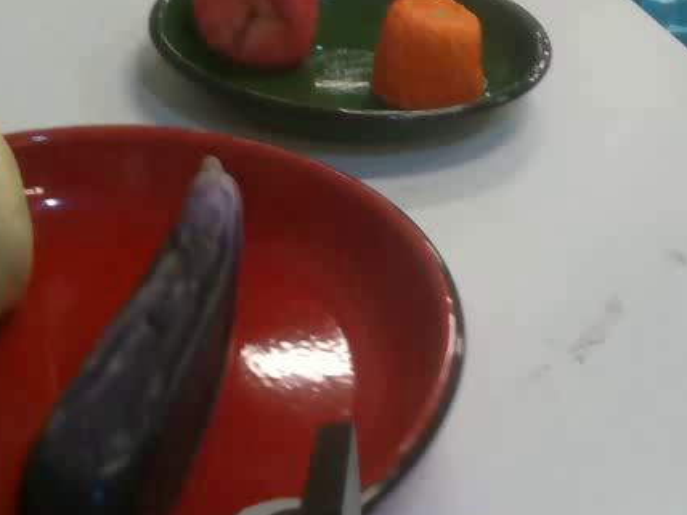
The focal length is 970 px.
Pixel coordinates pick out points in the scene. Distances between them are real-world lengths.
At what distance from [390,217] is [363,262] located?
2.1 cm

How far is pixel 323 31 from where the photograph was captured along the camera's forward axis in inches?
23.60

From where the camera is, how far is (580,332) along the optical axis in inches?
15.22

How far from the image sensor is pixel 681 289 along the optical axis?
415 millimetres

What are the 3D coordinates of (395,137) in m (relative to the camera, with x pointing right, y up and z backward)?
(0.026, 0.061, -0.491)

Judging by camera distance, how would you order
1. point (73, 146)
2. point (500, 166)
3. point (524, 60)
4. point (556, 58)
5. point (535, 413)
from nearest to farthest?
point (535, 413) < point (73, 146) < point (500, 166) < point (524, 60) < point (556, 58)

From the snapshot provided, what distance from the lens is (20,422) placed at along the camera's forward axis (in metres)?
0.325

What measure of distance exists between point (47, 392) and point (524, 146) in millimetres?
282

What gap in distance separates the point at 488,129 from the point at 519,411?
217 mm

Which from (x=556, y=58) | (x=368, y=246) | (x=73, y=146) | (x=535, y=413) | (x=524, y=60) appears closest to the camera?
(x=535, y=413)

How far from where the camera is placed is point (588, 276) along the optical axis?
0.419 meters

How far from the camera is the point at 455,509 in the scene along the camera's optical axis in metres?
0.308

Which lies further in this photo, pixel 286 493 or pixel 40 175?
pixel 40 175

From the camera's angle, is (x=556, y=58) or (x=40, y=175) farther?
(x=556, y=58)

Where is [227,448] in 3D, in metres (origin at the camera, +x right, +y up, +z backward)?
(-0.038, -0.063, -0.319)

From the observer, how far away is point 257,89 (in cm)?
53.9

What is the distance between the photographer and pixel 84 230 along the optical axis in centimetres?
40.8

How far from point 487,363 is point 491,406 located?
0.077ft

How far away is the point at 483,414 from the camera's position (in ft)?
1.129

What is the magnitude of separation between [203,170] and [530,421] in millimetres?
170

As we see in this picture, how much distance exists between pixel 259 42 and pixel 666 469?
33.0 cm

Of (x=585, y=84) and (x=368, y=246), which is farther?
(x=585, y=84)

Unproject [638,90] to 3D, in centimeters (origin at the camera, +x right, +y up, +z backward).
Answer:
(17.7, 10.0, -57.9)
